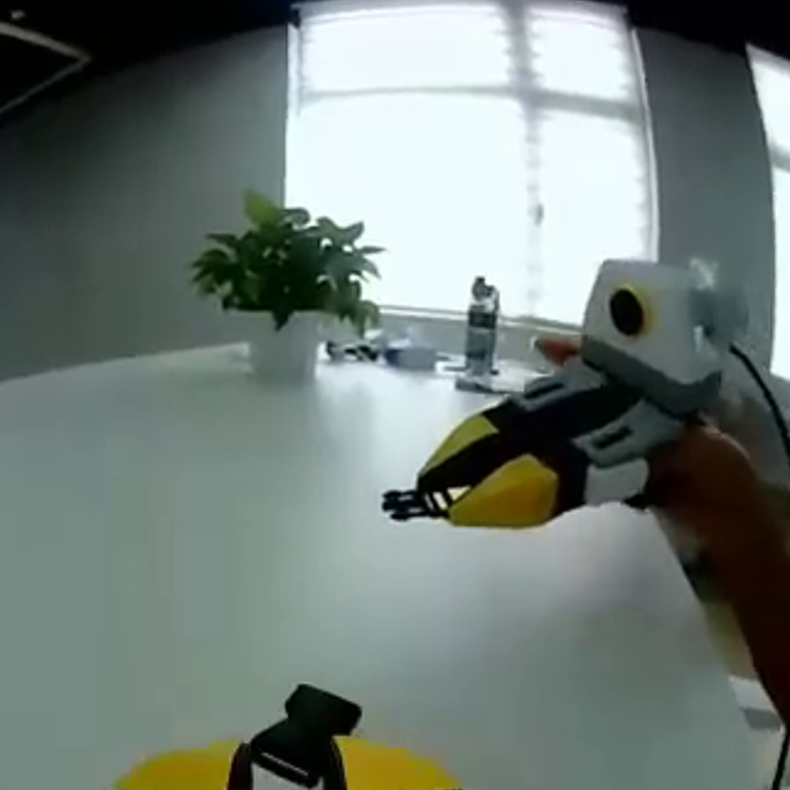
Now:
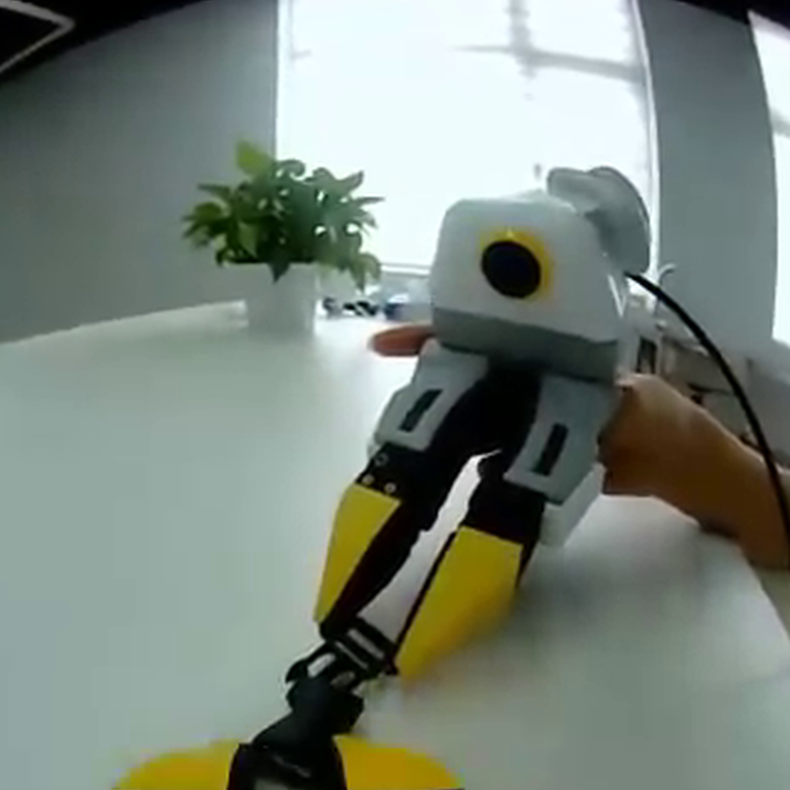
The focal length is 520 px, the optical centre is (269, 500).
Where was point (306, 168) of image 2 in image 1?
[310, 217]
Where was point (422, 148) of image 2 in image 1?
[427, 192]
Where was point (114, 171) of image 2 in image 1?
[127, 208]
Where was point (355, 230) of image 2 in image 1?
[356, 279]
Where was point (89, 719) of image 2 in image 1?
[94, 717]
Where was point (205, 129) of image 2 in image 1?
[216, 169]
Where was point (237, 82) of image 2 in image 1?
[248, 123]
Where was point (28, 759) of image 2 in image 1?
[44, 746]
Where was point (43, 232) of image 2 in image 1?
[56, 267]
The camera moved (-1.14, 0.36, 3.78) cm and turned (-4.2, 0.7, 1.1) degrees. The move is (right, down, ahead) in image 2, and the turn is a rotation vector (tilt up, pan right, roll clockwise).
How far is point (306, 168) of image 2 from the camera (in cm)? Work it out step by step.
Same point in image 1: (310, 217)
Lens distortion: too large to triangulate
Depth ≈ 86.9 cm
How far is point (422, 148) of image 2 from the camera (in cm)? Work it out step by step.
Same point in image 1: (427, 192)
Lens distortion: too large to triangulate
Depth ≈ 189.7 cm
